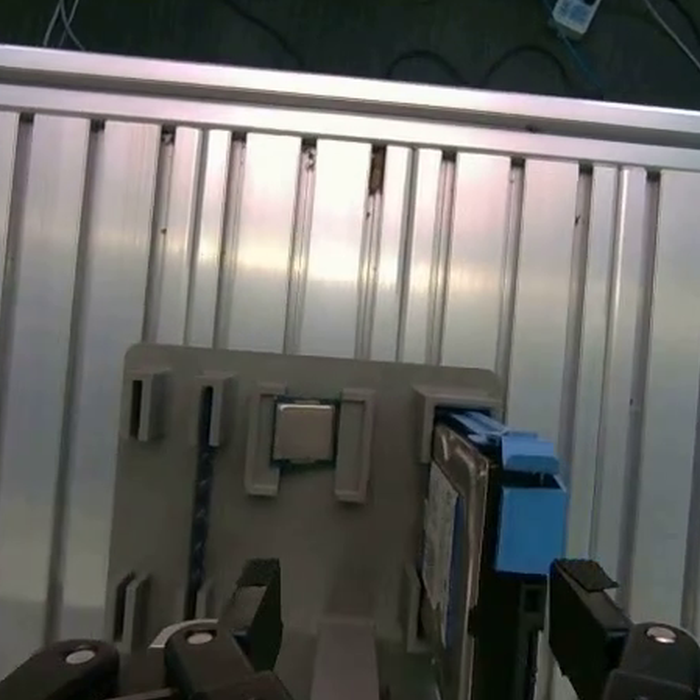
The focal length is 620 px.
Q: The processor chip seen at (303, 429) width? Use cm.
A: 3.1cm
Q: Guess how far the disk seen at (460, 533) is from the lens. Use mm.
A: 223mm
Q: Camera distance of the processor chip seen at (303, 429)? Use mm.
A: 329mm
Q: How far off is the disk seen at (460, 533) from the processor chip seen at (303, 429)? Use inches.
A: 5.1in
